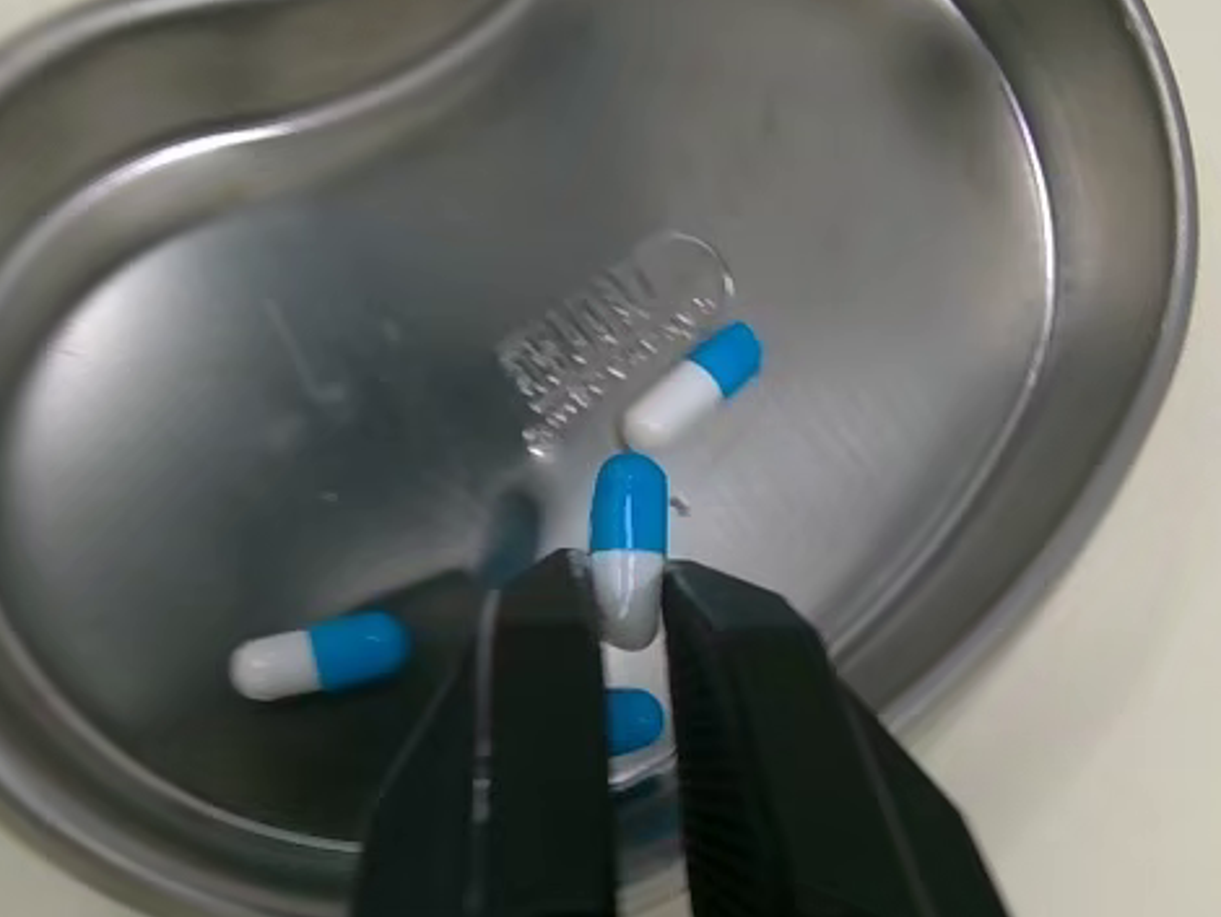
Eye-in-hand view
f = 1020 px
the blue-white capsule at <346, 650> size along longest axis (cm): 2.0
the blue-white capsule at <346, 650> depth from viewpoint (cm): 11.5
depth to the small blue-and-white capsule at <629, 500> (cm): 11.0
